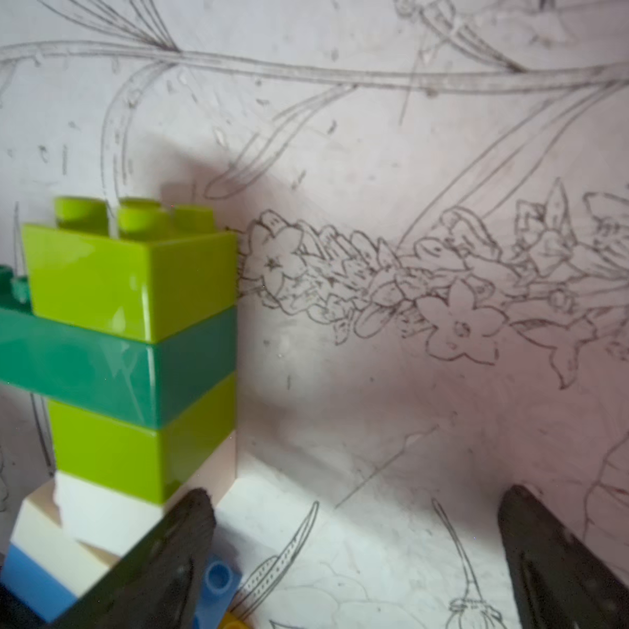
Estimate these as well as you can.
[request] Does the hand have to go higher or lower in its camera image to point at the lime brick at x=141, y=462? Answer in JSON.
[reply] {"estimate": "up"}
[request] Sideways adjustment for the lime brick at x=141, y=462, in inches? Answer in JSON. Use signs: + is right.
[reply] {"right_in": -1.9}
